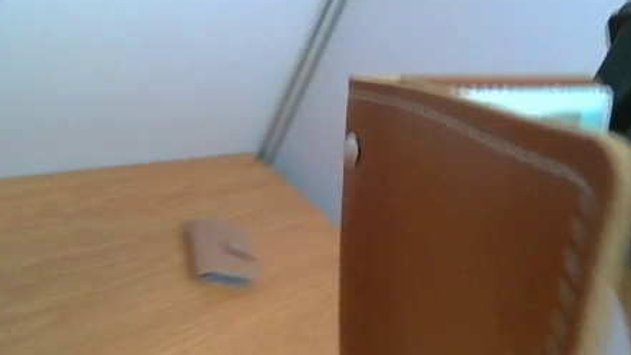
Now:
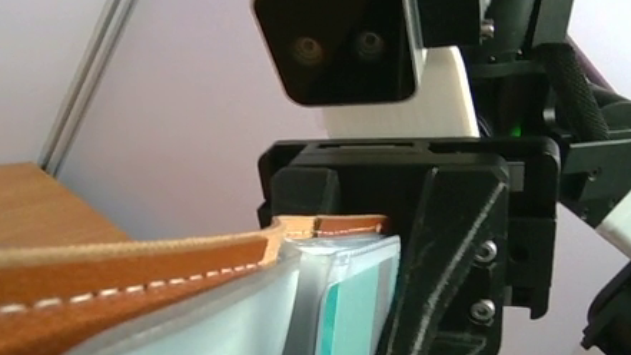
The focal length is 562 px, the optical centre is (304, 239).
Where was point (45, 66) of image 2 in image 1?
[266, 62]
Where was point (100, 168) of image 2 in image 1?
[311, 157]
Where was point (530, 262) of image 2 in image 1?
moved
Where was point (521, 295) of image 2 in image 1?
moved
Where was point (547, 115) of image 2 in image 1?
out of view
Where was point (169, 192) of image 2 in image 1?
hidden
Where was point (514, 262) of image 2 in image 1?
out of view
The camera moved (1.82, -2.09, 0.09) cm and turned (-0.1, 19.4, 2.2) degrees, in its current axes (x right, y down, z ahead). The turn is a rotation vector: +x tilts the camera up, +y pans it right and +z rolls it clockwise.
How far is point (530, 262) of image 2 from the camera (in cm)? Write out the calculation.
Same point in image 1: it moved, so can't triangulate
Depth ≈ 19.3 cm
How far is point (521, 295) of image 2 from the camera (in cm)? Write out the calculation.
Same point in image 1: it moved, so can't triangulate
Depth ≈ 19.9 cm
